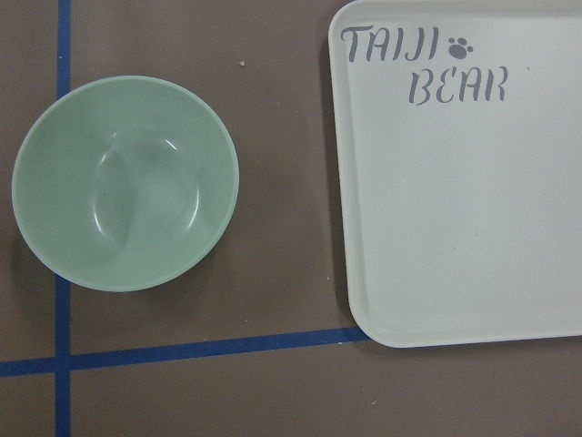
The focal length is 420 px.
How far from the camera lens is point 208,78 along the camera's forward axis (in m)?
0.326

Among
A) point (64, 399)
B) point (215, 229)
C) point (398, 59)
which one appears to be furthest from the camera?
point (398, 59)

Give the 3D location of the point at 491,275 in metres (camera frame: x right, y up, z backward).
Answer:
(0.146, -0.040, -0.307)

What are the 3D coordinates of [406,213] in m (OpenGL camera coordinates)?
(0.085, 0.005, -0.312)

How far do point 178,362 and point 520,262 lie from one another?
0.836 feet

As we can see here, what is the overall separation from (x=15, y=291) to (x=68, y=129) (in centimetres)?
12.0

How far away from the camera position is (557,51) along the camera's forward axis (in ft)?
1.126

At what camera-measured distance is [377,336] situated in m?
0.286

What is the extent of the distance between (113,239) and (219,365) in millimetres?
113

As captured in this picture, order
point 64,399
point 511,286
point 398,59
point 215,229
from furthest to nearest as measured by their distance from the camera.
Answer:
1. point 398,59
2. point 511,286
3. point 64,399
4. point 215,229

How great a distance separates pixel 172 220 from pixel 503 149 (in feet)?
0.834

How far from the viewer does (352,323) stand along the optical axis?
0.298 meters

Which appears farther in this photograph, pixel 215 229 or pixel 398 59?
pixel 398 59

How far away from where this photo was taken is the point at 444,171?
320 mm

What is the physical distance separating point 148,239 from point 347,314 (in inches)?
5.84

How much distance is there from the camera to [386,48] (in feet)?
1.104

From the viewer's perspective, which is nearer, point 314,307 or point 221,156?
point 221,156

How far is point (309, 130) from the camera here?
322 millimetres

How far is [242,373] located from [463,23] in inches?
12.69

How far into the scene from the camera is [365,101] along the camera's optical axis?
327mm

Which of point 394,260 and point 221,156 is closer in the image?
point 221,156

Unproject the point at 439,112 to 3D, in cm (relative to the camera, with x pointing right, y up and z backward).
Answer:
(11.6, 8.4, -32.8)

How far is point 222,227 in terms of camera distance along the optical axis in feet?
0.824
